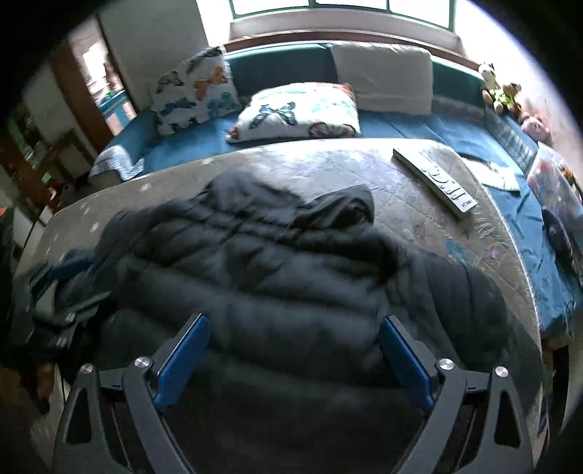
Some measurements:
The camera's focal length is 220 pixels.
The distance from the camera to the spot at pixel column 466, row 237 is 20.2cm.
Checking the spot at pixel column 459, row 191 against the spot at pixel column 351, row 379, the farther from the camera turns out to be the spot at pixel column 459, row 191.
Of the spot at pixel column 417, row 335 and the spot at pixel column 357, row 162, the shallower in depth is the spot at pixel column 417, row 335.
